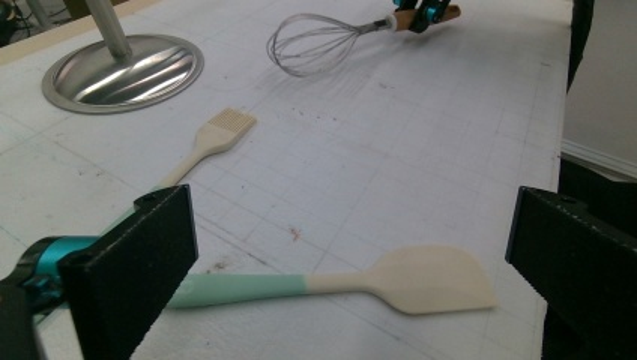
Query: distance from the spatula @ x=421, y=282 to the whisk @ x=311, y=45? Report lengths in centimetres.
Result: 29.3 cm.
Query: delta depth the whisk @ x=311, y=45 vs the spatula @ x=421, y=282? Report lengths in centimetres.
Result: 18.8 cm.
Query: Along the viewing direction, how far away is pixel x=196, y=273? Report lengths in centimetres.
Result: 18.7 cm.
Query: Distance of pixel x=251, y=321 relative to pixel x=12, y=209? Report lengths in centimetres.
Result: 17.8 cm.
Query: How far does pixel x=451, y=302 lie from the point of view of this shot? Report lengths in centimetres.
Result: 18.1 cm.
